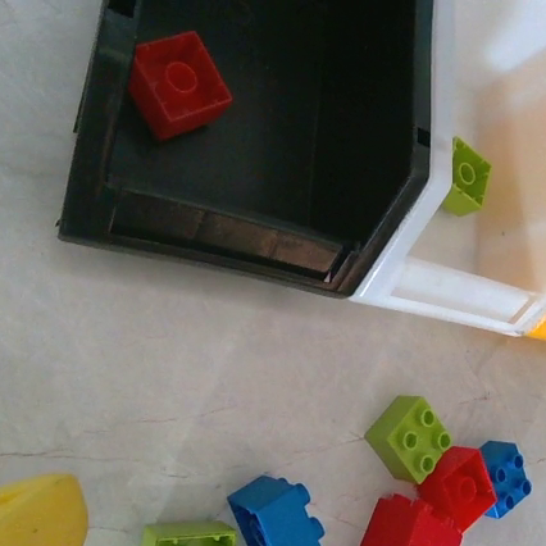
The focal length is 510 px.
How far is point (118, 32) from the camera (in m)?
0.138
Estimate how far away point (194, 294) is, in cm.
22.0
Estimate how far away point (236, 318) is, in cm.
22.9
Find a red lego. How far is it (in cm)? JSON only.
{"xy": [177, 89], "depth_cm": 20.5}
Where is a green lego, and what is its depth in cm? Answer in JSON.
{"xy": [408, 436], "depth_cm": 24.9}
